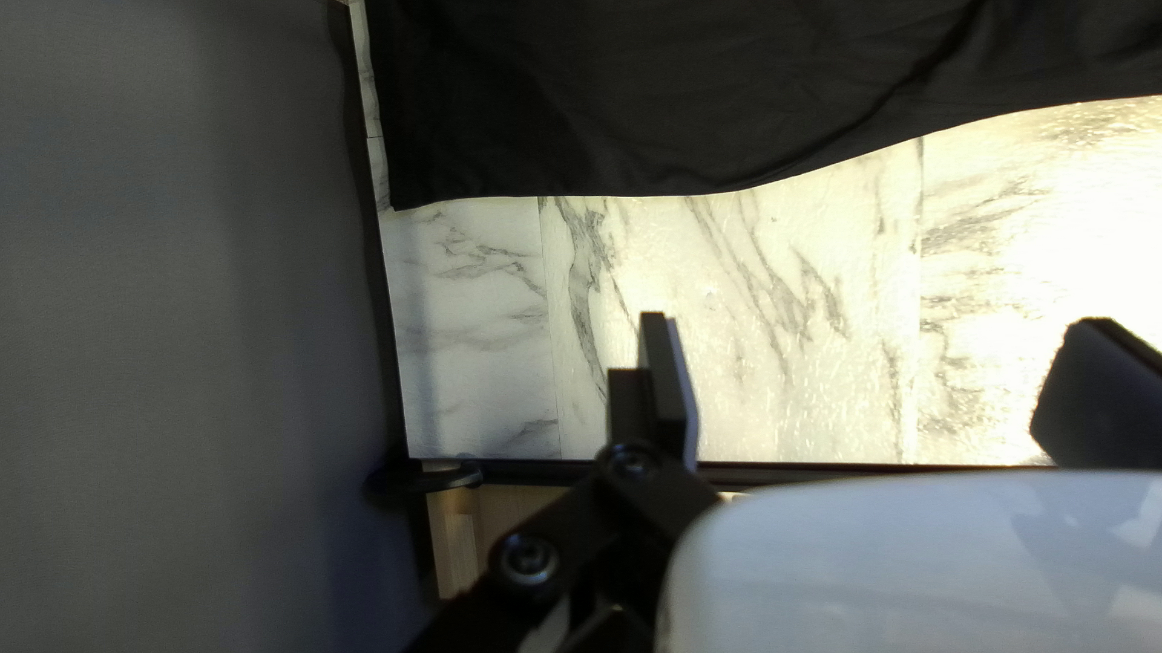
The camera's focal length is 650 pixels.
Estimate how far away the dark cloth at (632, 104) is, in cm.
51.2
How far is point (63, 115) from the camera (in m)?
0.36
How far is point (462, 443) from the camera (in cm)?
63.6
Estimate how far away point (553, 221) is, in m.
0.57
